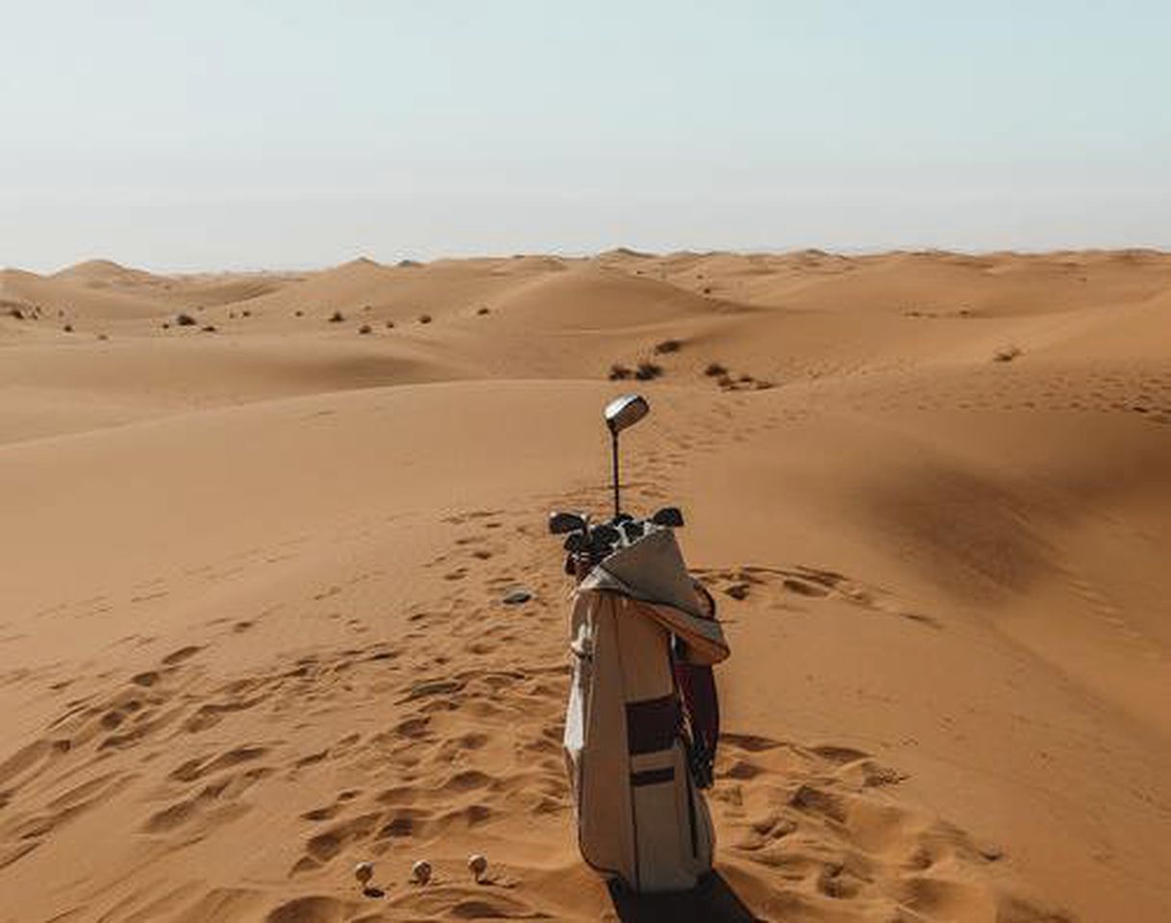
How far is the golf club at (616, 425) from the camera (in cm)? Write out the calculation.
Opposite edges: (645, 397), (613, 514)
Actual span ≈ 37.3 cm
Span in the image = √((645 − 613)² + (514 − 397)²) = 121 px
Focal length ≈ 1220 px
Distance from the camera = focal length × actual span ÷ span in the image = 1220 × 37.3 ÷ 121 = 376.1 cm
